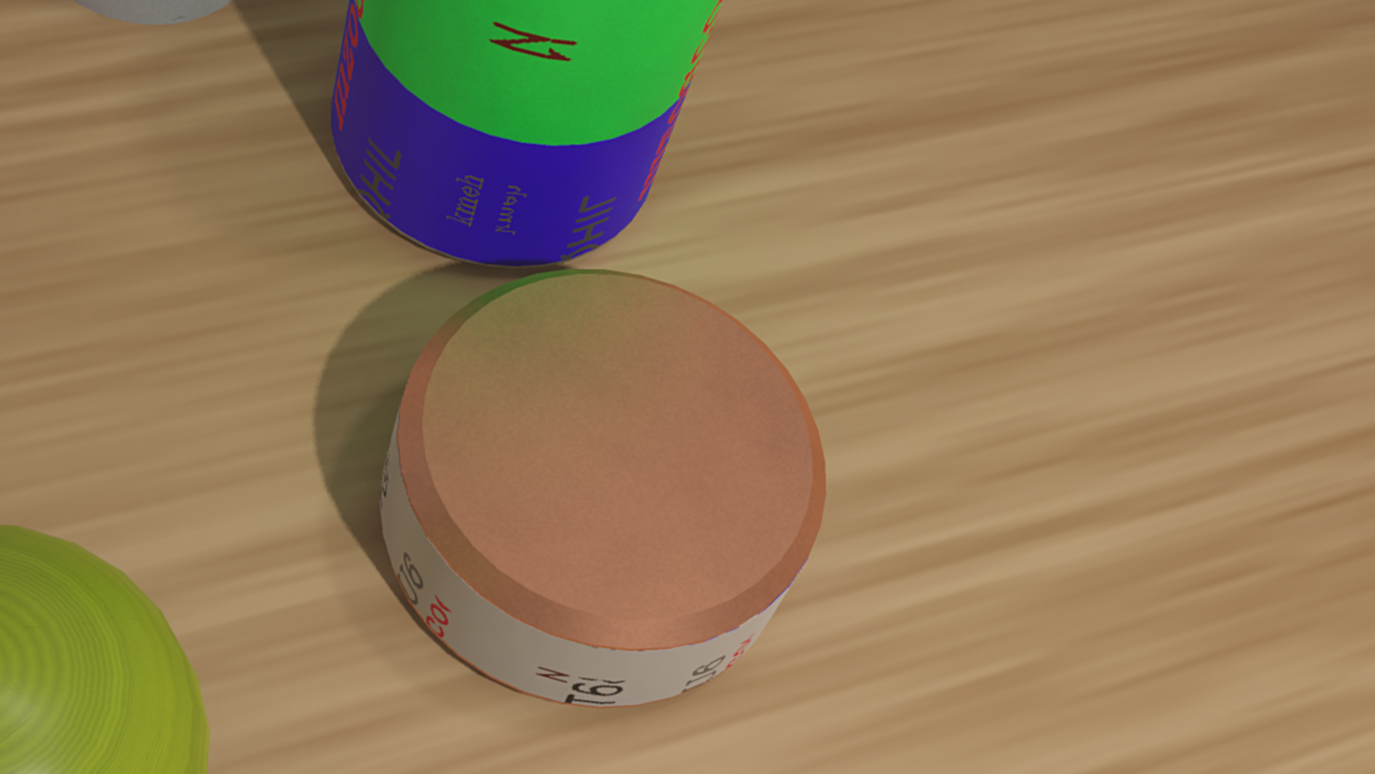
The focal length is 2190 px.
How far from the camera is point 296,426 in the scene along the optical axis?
1.460 ft

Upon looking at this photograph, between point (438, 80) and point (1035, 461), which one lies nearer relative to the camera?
point (438, 80)

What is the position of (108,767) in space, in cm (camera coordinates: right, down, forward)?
(-8.8, 5.8, 33.2)

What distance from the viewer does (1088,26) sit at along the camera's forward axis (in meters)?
0.565

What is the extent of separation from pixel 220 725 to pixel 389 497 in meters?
0.053

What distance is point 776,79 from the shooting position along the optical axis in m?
0.528

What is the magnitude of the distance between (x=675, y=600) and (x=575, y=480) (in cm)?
3.0

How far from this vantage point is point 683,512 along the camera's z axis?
0.415 metres

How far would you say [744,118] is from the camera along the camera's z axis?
519mm

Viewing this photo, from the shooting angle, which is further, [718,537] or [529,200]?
[529,200]

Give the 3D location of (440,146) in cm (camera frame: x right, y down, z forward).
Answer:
(-5.0, -4.9, 44.4)

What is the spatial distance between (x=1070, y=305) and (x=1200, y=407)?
38mm

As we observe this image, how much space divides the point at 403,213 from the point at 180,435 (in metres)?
0.068

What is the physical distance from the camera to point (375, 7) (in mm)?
432

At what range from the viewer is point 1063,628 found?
0.465 metres

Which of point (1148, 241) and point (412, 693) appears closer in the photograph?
point (412, 693)

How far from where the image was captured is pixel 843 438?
0.477 m

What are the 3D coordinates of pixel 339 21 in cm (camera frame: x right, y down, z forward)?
(-8.0, -8.4, 50.4)

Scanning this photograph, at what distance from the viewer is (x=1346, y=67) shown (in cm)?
58.0

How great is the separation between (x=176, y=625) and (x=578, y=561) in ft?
0.260

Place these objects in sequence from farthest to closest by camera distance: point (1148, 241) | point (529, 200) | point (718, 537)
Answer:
1. point (1148, 241)
2. point (529, 200)
3. point (718, 537)

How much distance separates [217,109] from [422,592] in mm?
131

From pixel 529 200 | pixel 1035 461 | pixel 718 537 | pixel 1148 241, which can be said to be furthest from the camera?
pixel 1148 241
